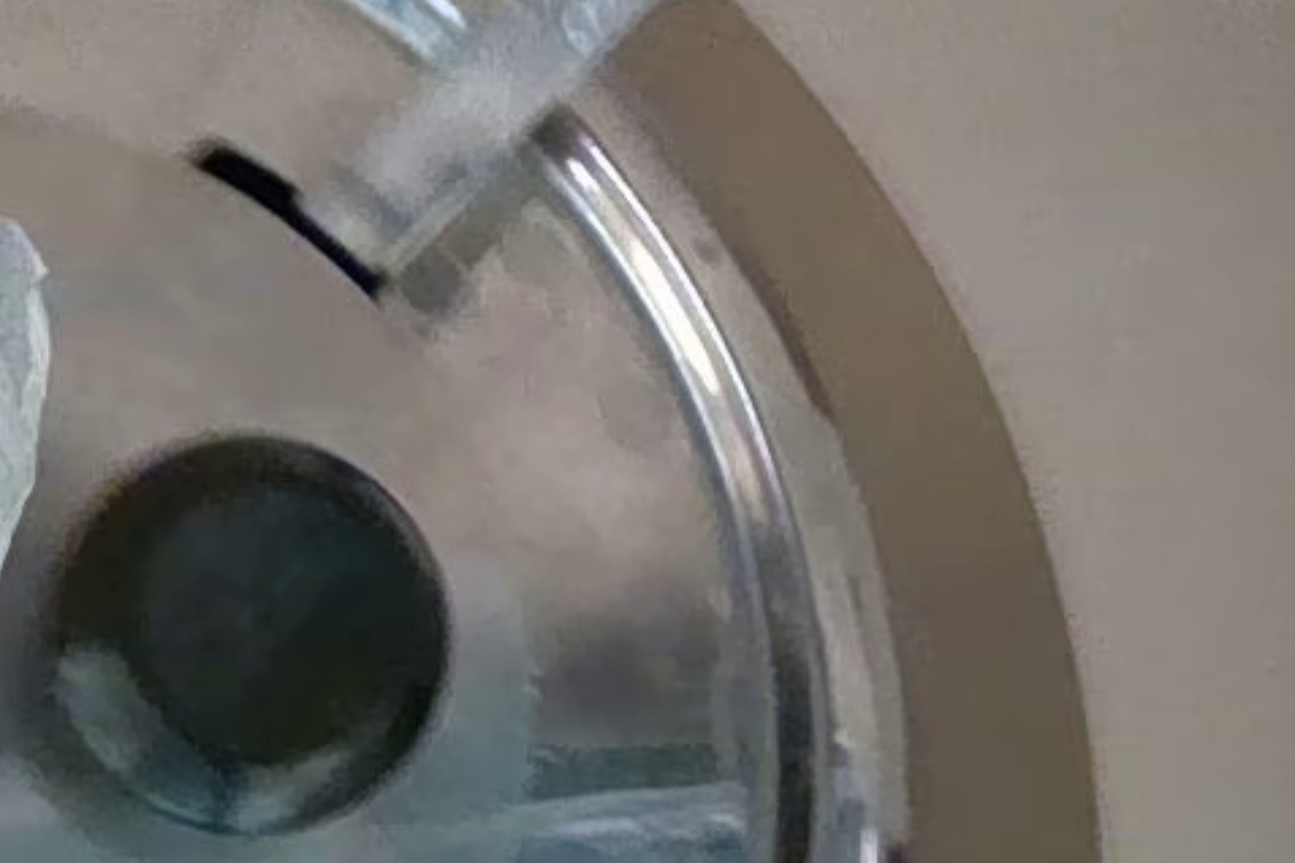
the black knob camera range: 20.2 cm
